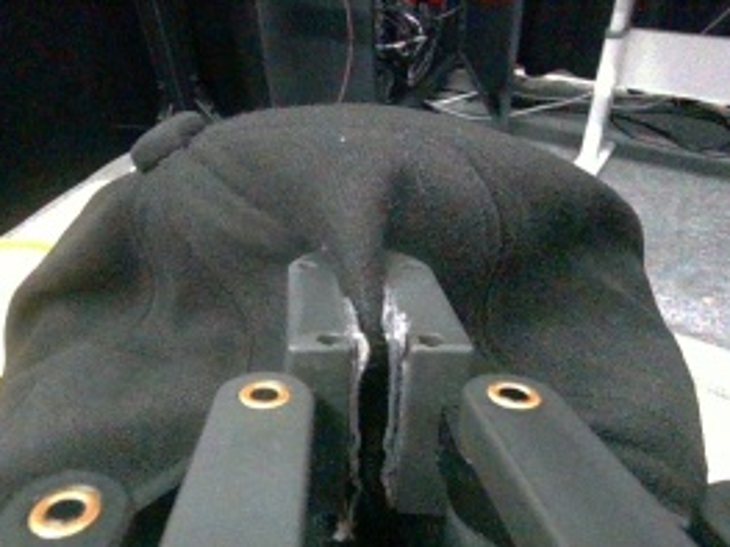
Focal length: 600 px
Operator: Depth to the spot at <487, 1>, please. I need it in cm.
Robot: about 175.4 centimeters
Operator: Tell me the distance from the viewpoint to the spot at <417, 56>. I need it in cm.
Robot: about 196.8 centimeters
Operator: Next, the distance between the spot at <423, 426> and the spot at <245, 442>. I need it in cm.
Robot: about 2.9 centimeters
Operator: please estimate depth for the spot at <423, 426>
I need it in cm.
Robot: about 8.3 centimeters
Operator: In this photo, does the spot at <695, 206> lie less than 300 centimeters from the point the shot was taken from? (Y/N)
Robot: Y
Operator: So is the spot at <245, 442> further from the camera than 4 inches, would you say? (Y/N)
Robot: N
